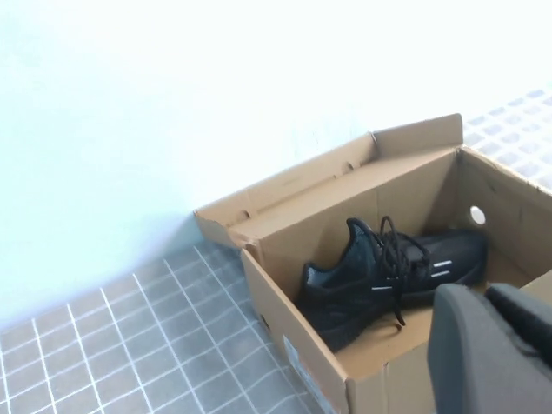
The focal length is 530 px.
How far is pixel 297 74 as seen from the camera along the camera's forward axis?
0.72 m

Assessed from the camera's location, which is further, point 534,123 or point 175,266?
point 534,123

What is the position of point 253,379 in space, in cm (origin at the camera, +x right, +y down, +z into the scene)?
(-2.5, 19.4, 59.0)

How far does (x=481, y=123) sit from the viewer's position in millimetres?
945

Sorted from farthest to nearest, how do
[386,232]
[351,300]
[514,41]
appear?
[514,41] > [386,232] > [351,300]

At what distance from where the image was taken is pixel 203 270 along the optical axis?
75.6 cm

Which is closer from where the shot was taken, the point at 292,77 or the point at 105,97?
the point at 105,97

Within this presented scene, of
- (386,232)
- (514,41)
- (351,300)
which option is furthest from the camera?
(514,41)

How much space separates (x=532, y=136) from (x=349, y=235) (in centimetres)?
45.8

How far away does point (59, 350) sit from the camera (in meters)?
0.68

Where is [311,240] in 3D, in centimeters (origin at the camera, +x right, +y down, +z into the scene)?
(4.3, 4.0, 62.7)

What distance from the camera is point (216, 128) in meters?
0.71

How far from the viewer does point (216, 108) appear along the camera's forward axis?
0.69 metres

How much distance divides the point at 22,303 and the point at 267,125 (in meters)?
0.41

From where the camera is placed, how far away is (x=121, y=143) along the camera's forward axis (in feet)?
2.15

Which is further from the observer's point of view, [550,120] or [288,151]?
[550,120]

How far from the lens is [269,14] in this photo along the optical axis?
657 mm

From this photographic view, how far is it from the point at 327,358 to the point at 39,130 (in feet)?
1.35

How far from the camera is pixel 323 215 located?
2.032 ft

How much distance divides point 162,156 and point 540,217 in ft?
1.51

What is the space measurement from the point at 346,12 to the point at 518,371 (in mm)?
694

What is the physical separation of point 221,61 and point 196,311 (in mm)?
323

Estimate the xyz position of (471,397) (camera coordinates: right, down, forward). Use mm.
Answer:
(26, 25, 69)
